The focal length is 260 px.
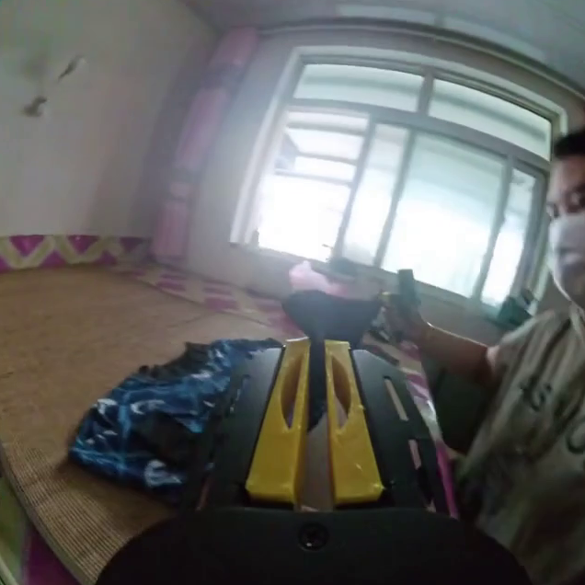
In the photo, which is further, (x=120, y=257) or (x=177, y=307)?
(x=120, y=257)

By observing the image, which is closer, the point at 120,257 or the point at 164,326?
the point at 164,326

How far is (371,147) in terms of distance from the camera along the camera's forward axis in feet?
6.065

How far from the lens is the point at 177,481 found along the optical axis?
320 millimetres

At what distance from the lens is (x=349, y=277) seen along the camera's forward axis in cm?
181.9

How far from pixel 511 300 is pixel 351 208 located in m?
1.385

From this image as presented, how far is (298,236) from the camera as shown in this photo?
2.108 m

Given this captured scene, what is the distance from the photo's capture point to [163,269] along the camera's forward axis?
6.848 ft

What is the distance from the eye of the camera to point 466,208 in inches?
65.39

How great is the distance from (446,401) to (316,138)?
2.291 metres

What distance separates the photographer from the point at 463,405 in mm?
1399

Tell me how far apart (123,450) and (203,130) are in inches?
94.20

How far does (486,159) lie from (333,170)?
4.047 ft

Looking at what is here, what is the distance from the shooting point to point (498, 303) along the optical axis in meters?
1.605

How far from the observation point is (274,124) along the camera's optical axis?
6.750 ft

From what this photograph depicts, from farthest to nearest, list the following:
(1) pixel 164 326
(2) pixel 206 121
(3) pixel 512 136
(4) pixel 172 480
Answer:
(2) pixel 206 121 → (3) pixel 512 136 → (1) pixel 164 326 → (4) pixel 172 480

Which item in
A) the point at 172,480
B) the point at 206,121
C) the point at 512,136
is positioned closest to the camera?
the point at 172,480

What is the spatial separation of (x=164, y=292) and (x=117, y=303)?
0.376m

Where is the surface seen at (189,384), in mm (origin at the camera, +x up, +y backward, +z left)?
(-218, -600, 262)

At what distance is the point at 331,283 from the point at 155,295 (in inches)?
38.94

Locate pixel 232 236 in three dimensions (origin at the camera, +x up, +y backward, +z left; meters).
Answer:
(0.459, -2.113, 0.493)

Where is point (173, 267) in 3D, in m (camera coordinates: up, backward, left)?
(0.253, -2.259, 1.075)

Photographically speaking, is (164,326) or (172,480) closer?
(172,480)
